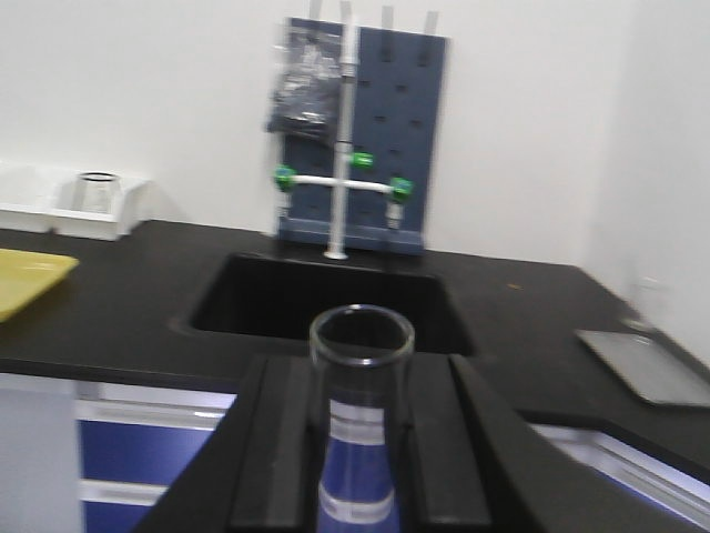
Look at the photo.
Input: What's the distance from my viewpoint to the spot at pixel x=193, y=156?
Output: Somewhere near 144.1 cm.
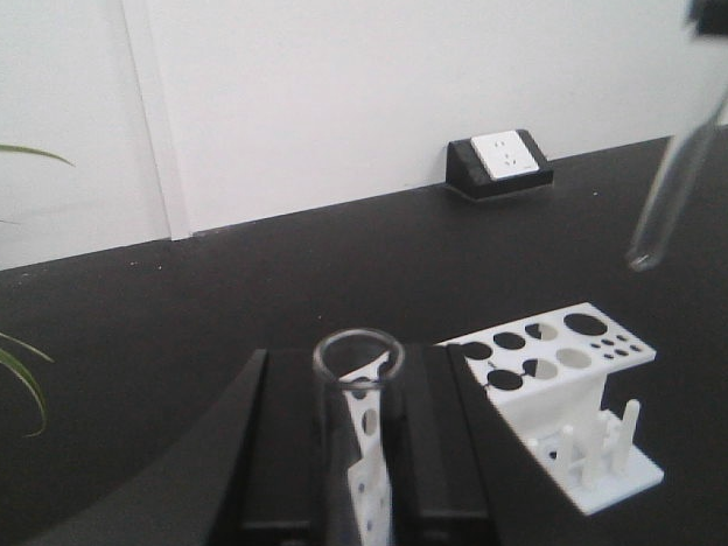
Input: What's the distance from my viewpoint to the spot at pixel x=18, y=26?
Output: Somewhere near 62.0 cm.
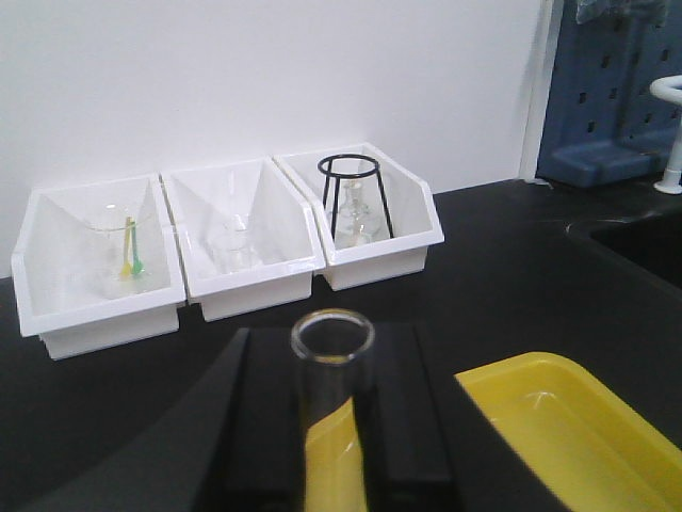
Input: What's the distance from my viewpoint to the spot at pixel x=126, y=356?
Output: Somewhere near 55.7 cm.
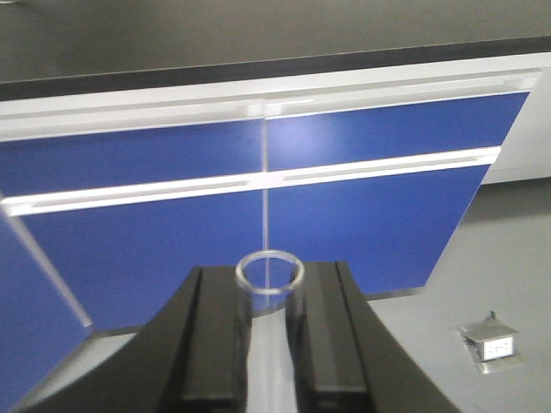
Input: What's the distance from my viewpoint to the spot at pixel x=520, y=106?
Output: Somewhere near 64.4 cm.
